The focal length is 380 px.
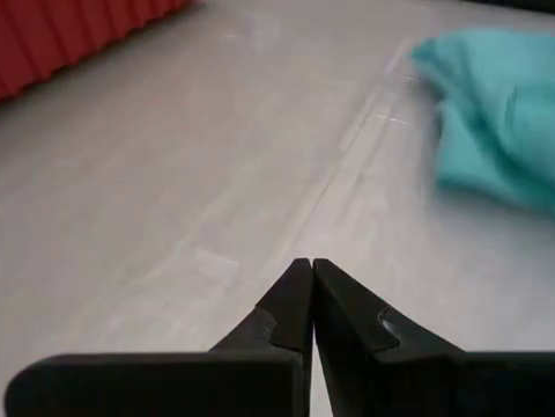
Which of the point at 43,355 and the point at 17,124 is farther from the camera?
the point at 17,124

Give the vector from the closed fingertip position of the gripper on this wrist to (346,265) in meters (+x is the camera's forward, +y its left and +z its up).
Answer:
(0.125, -0.033, -0.016)

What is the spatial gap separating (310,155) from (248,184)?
62 mm

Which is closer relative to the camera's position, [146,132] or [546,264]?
[546,264]

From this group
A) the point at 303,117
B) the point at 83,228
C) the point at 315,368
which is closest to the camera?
the point at 315,368

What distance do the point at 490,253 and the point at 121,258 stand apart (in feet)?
0.780

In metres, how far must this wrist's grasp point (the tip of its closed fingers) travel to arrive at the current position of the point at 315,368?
0.097

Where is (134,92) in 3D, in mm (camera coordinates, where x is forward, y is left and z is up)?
(385, 147, 120)

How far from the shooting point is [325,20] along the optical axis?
0.519 metres

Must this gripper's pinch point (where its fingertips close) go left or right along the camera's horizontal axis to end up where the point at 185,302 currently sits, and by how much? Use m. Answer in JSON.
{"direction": "left", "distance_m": 0.063}

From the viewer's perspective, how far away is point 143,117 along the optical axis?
352 millimetres

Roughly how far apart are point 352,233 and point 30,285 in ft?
0.667

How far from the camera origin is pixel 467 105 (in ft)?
1.009

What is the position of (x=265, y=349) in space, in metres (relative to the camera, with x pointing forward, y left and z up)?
(0.058, 0.002, -0.022)

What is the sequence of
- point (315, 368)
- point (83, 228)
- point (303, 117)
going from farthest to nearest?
point (303, 117) > point (83, 228) > point (315, 368)

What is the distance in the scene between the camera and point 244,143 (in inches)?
12.80

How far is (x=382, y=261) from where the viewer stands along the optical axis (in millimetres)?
237

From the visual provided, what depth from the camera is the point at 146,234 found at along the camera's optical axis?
0.252 metres

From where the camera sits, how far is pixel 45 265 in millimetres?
232

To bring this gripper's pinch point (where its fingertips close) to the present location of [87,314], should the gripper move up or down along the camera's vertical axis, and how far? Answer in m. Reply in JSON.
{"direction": "down", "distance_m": 0.040}

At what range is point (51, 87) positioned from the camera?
389 mm

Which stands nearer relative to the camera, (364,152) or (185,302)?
(185,302)

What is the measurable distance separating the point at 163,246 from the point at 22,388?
216 millimetres

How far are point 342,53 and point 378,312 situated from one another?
43.1 centimetres

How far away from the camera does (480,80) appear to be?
0.304 metres

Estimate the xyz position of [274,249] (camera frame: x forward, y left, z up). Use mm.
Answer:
(244, 2, -27)

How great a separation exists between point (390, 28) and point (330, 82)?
17.2 cm
